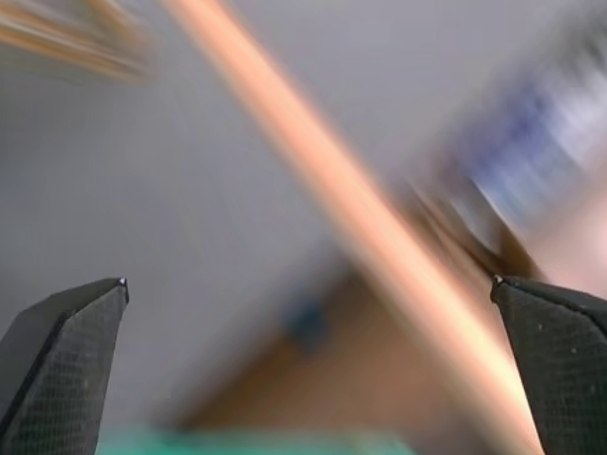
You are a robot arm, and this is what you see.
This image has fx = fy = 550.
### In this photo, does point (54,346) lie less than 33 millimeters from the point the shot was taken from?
No

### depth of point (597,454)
About 76 millimeters

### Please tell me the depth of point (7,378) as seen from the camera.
About 64 millimeters

